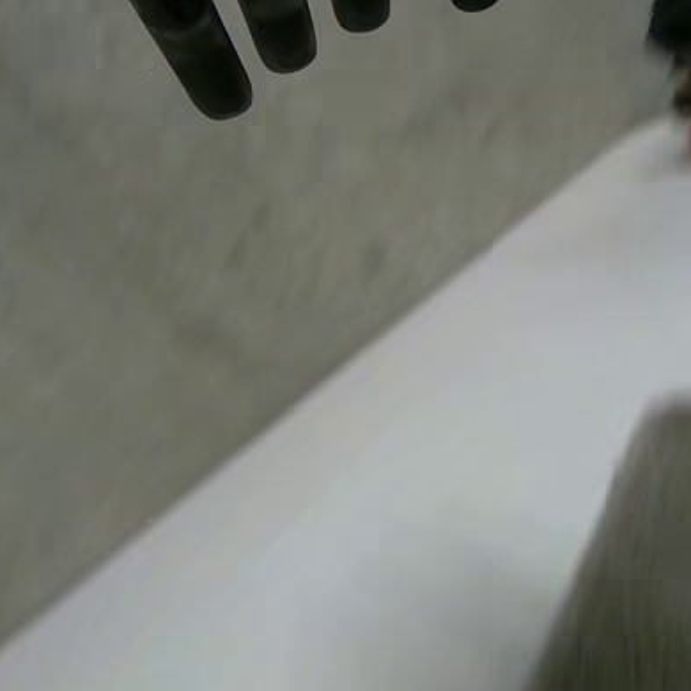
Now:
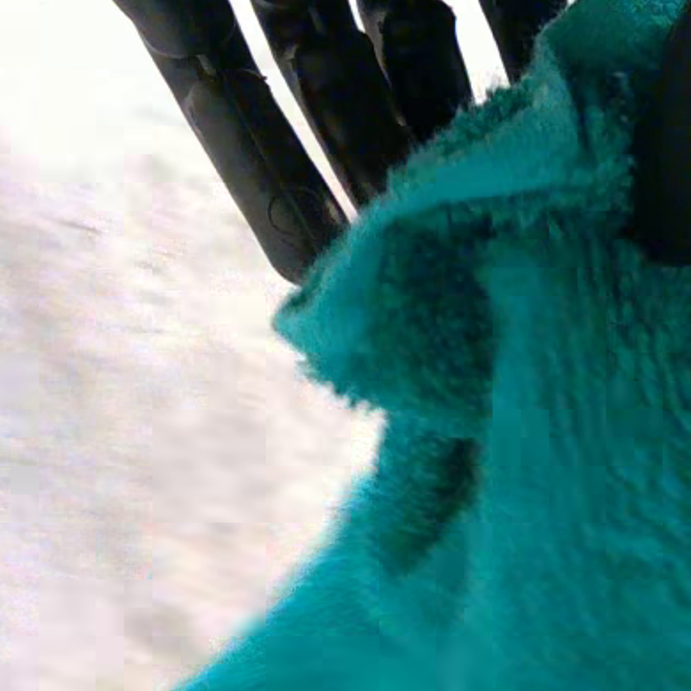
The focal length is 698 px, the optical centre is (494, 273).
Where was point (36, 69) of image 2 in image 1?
out of view
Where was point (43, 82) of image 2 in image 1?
out of view
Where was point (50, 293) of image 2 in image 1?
[3, 46]
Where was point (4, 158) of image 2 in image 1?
out of view
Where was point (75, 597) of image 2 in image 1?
[120, 319]
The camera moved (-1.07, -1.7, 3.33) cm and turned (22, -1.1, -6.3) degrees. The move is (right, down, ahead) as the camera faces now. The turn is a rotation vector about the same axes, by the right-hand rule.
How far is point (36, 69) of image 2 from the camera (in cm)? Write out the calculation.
Same point in image 1: out of view, so can't triangulate
Depth: about 57.6 cm
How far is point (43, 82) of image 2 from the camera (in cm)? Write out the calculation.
Same point in image 1: out of view, so can't triangulate
Depth: about 57.7 cm
